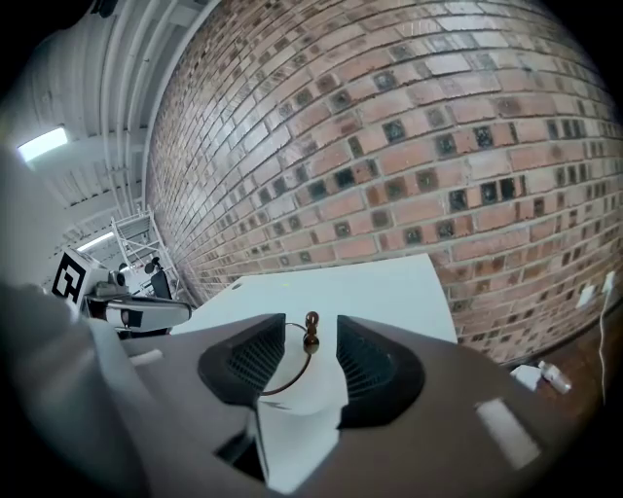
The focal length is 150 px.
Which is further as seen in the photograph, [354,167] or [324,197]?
[324,197]

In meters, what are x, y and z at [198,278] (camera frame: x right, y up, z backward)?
(-1.166, -0.345, -1.265)

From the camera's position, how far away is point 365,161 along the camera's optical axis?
297mm

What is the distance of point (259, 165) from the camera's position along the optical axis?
42.5cm

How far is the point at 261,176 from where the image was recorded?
0.439 metres

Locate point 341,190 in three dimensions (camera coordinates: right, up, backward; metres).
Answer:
(0.073, 0.137, -0.350)

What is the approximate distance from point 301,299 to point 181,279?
2469 millimetres

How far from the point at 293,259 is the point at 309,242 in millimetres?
100

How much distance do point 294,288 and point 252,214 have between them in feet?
1.030

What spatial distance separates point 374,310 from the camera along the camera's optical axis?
245 mm

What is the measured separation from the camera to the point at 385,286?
28.6 centimetres

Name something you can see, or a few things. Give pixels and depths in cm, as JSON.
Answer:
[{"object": "spoon", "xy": [311, 340], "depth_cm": 9.9}]

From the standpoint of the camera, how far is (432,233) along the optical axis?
288mm

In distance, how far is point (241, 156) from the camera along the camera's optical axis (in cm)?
43.9

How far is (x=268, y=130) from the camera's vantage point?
362 mm

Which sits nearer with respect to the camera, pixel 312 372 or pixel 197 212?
pixel 312 372

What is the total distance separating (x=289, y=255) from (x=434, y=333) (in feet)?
1.493

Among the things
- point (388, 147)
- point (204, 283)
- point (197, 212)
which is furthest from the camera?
point (204, 283)
